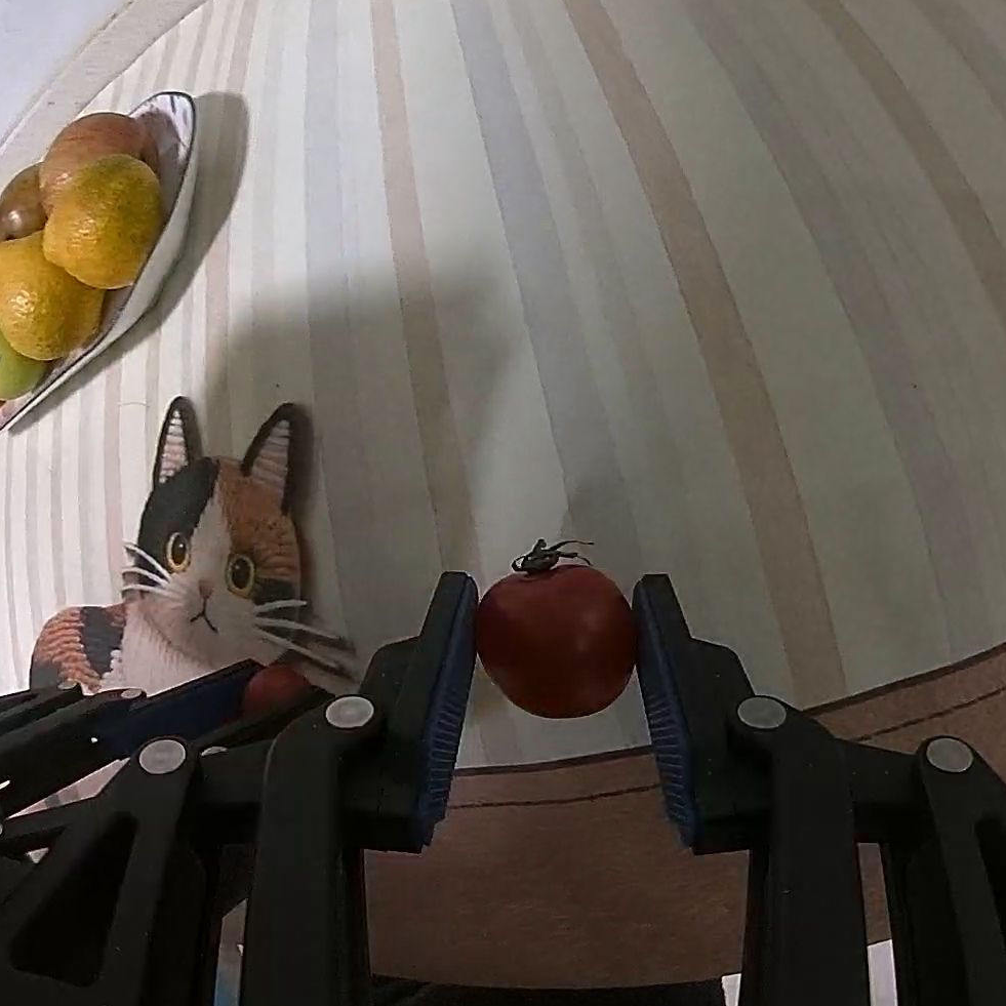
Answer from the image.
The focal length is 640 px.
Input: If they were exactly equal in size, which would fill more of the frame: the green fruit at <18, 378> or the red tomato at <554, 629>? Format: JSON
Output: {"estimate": "the red tomato"}
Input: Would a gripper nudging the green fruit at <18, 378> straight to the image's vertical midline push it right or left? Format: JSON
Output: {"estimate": "right"}
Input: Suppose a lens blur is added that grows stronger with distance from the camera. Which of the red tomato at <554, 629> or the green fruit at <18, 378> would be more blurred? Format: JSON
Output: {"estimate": "the green fruit"}
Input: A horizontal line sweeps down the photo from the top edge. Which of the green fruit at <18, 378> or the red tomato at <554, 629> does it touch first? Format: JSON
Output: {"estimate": "the green fruit"}
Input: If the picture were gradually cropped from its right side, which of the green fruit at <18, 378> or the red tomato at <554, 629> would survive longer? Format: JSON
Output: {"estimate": "the green fruit"}
